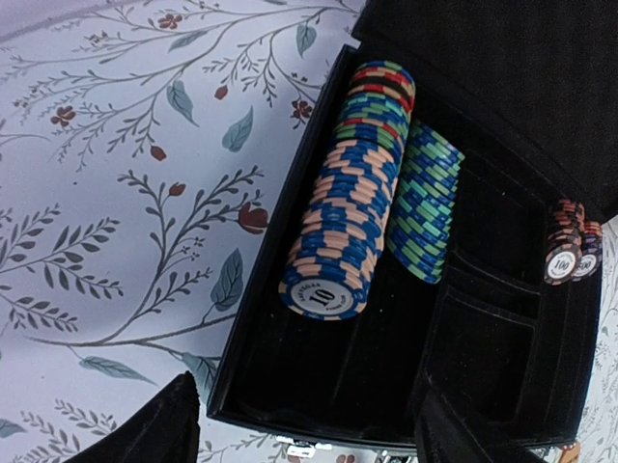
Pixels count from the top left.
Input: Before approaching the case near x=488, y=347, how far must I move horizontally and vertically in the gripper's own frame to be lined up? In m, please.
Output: right by 0.119 m, down by 0.063 m
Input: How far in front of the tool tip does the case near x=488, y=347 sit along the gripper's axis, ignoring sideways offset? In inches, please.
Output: 2.7 in
